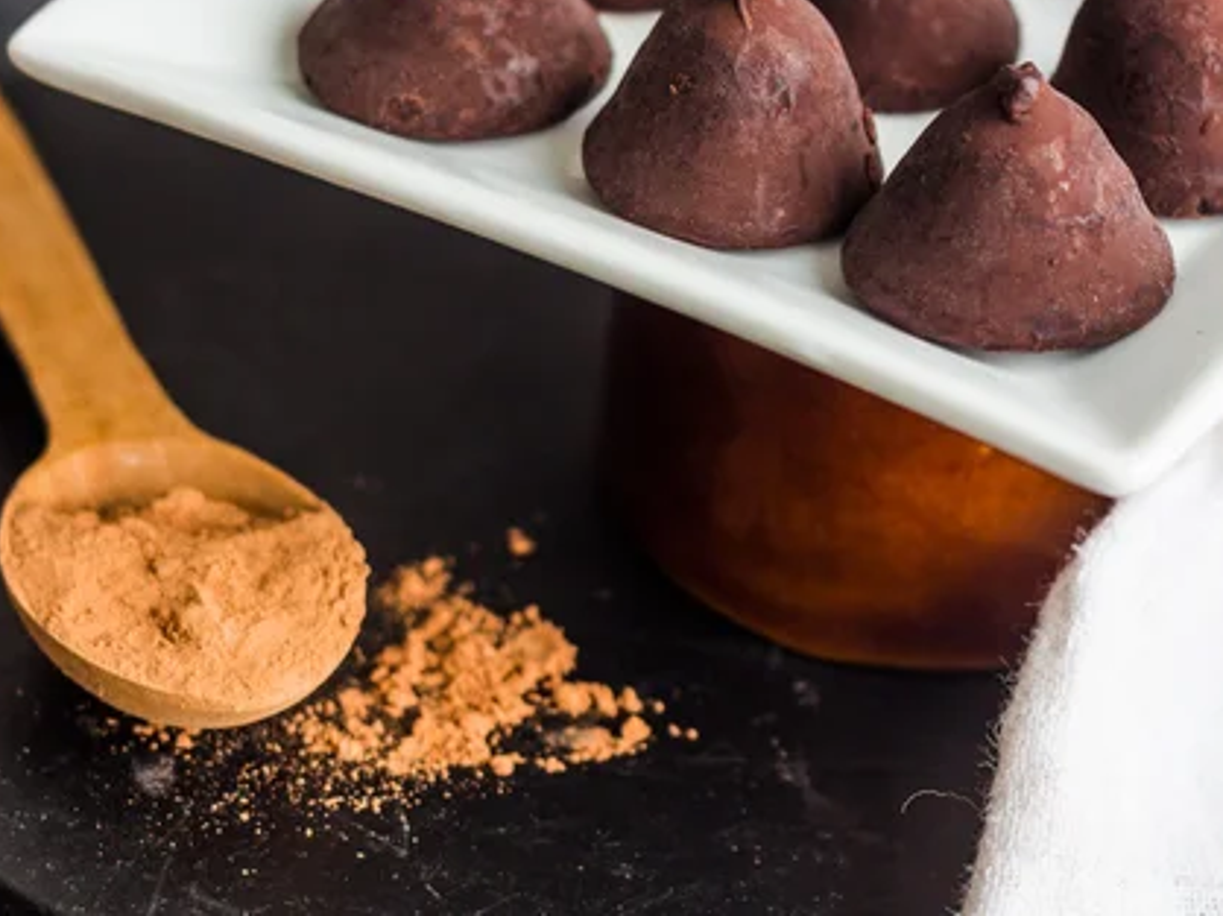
From where the picture was taken, the spoon bowl at [133, 490] is about 42.7 centimeters away.
Looking through the camera, the cocoa powder in spoon at [194, 589] is about 40.4 centimeters away.
The physical width of the spoon bowl at [133, 490] comes out to 3.6 centimeters.
